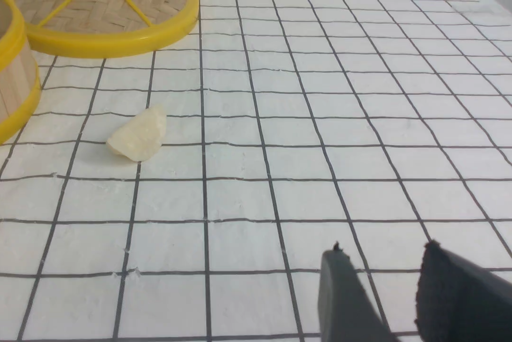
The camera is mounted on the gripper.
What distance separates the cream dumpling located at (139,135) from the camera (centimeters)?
Approximately 32.1 cm.

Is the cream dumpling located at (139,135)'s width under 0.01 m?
Nope.

